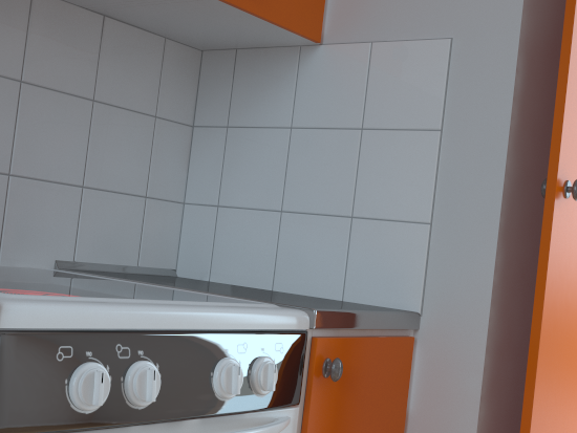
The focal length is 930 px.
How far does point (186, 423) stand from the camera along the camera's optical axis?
1.31m

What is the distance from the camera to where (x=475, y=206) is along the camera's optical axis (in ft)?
5.84

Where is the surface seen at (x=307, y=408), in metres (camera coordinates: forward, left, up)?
(1.55, -0.03, -0.32)

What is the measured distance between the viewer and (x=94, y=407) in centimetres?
114

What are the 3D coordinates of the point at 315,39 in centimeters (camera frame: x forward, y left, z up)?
(201, -6, 38)

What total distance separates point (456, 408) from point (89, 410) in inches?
33.5

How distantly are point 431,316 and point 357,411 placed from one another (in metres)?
0.27

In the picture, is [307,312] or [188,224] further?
[188,224]

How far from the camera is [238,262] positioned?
211 centimetres

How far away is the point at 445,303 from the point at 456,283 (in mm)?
46

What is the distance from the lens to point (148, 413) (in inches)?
48.1

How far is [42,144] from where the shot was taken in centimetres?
190

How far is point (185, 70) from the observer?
2212 millimetres

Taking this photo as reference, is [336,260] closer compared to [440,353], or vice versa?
[440,353]

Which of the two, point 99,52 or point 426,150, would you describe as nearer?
point 426,150

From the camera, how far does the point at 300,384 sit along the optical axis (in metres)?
1.52

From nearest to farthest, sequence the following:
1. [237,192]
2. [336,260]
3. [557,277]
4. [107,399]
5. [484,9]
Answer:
[107,399]
[557,277]
[484,9]
[336,260]
[237,192]

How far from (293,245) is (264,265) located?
9 cm

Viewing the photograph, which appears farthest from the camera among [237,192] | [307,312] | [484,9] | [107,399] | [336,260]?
[237,192]

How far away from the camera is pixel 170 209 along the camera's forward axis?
221cm

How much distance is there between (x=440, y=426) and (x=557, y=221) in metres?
0.45

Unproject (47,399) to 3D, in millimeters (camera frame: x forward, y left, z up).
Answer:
(1099, 283, -216)

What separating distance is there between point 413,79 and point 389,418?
68cm
